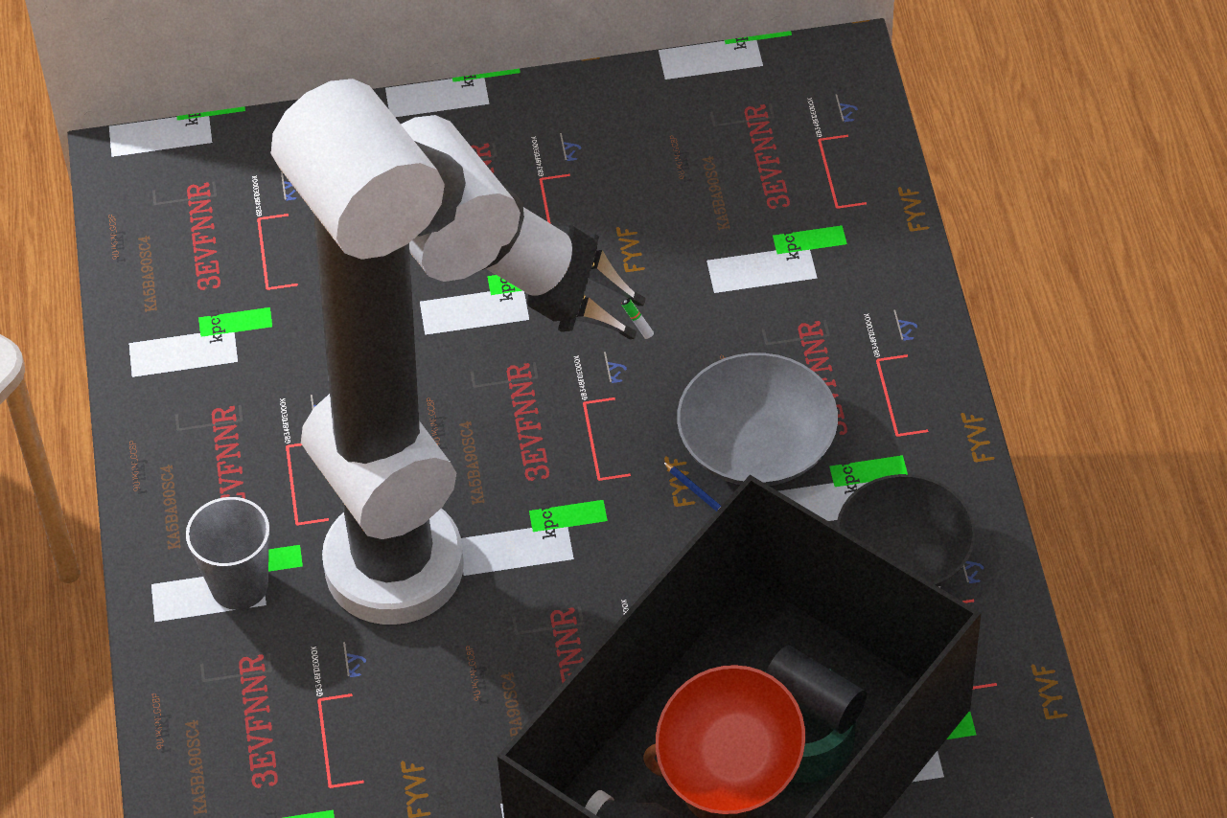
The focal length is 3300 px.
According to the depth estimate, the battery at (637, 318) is 3.17 m from the camera.
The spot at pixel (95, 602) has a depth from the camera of 4.28 m.
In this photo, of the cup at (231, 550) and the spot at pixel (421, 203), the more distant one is the cup at (231, 550).
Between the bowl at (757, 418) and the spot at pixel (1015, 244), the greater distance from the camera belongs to the spot at pixel (1015, 244).
